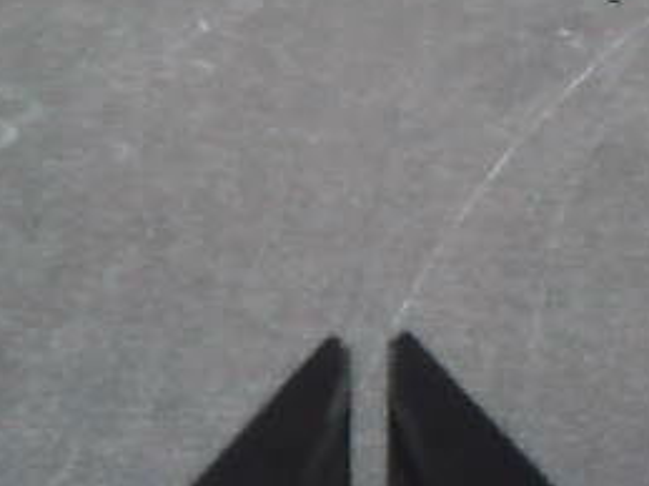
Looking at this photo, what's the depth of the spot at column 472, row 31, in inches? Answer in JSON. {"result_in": 16.4}
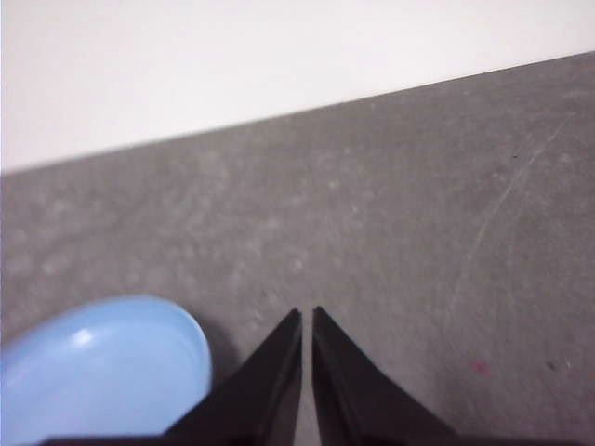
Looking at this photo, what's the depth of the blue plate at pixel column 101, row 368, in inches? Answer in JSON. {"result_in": 12.1}
